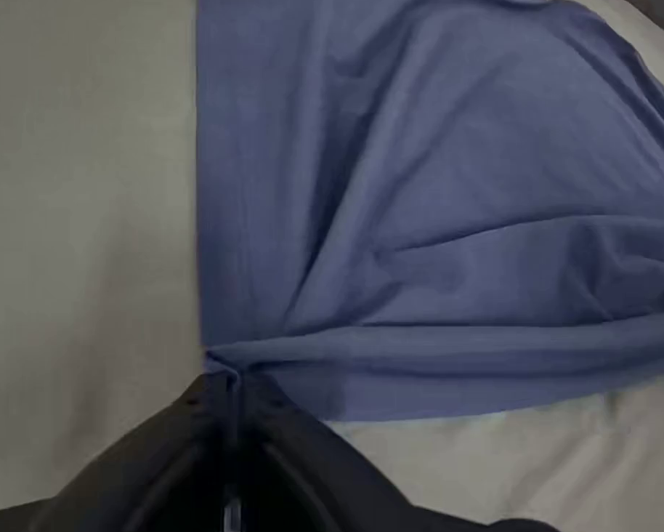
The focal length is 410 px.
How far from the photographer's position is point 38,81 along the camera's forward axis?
165 mm

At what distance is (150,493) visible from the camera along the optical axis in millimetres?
63

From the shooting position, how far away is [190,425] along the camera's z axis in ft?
0.28

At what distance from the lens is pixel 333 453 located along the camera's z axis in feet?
0.27

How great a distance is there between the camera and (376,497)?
0.227ft

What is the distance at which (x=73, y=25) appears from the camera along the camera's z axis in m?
0.19

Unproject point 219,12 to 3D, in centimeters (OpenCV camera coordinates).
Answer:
(-6.8, -16.5, 22.6)

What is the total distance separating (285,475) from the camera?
77mm

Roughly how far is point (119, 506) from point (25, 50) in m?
0.25

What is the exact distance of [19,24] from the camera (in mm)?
183

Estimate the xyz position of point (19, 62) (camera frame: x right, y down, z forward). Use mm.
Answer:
(-175, -114, 167)

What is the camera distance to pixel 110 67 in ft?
0.60

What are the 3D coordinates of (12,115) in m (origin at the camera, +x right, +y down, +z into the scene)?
(-0.157, -0.072, 0.152)
